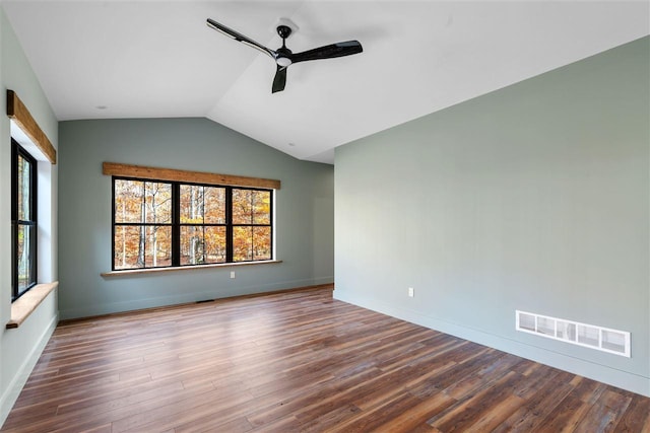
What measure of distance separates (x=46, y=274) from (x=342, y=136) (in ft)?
13.8

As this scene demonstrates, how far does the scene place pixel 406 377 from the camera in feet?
9.06

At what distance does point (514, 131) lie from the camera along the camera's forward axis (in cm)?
329

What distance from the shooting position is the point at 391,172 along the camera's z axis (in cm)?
465

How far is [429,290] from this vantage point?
13.5ft

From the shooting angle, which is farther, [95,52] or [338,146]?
[338,146]

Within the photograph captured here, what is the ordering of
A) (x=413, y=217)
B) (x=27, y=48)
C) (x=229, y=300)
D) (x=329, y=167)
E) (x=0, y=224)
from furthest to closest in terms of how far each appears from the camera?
(x=329, y=167) → (x=229, y=300) → (x=413, y=217) → (x=27, y=48) → (x=0, y=224)

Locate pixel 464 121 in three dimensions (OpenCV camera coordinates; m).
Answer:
(1.58, -1.08, 3.73)

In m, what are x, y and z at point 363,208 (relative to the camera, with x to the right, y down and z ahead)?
(0.59, -0.13, 5.12)

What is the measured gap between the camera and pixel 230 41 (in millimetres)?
3109

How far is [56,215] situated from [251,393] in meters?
3.60

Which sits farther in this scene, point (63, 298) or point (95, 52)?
point (63, 298)

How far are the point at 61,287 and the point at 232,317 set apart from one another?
7.52 ft

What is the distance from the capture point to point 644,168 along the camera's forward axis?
251 cm

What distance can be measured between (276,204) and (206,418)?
4.43m

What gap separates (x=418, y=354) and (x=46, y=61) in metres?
4.33

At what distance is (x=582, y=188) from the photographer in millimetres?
2822

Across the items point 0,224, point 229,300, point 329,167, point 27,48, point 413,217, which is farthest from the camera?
point 329,167

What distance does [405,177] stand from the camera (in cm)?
444

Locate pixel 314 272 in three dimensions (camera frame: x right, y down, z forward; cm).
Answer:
(-22, 116, 683)

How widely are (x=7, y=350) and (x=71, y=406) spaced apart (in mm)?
589

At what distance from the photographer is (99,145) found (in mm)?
4660
